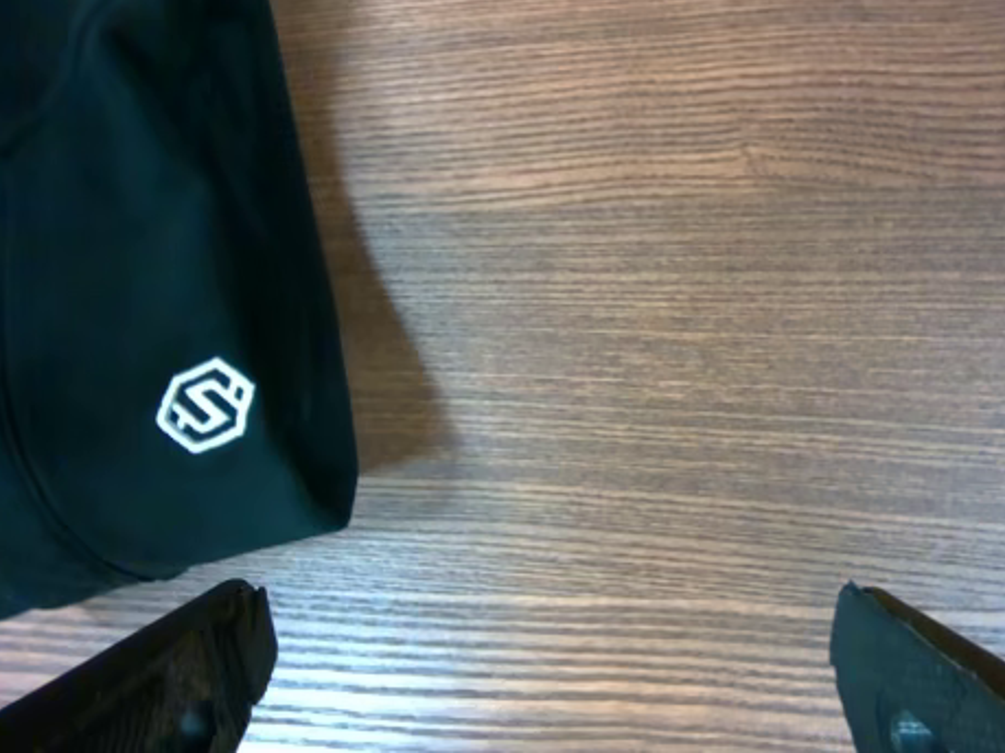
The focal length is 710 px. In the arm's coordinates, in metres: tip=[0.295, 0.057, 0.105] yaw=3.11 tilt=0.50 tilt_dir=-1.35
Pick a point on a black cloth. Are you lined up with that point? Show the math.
Black cloth: pixel (108, 432)
Spot straight below the gripper: (607, 495)
Offset right in the image ≈ -0.131 m
Offset up in the image ≈ 0.019 m
Image right, in the arm's axes = (cos(yaw), sin(yaw)) = (cos(3.11), sin(3.11)) = (-1.000, 0.032)
Image up, in the arm's axes = (-sin(yaw), cos(yaw)) = (-0.032, -1.000)
Move = offset right × image right + offset up × image up = -0.131 × (-1.000, 0.032) + 0.019 × (-0.032, -1.000) = (0.130, -0.023) m
New position = tip + move = (0.295, 0.057) + (0.130, -0.023) = (0.425, 0.034) m
Length of the move = √(0.130² + (-0.023)²) = 0.132 m
Lined up (within 0.02 m)? 0.132 ≥ 0.02, so no
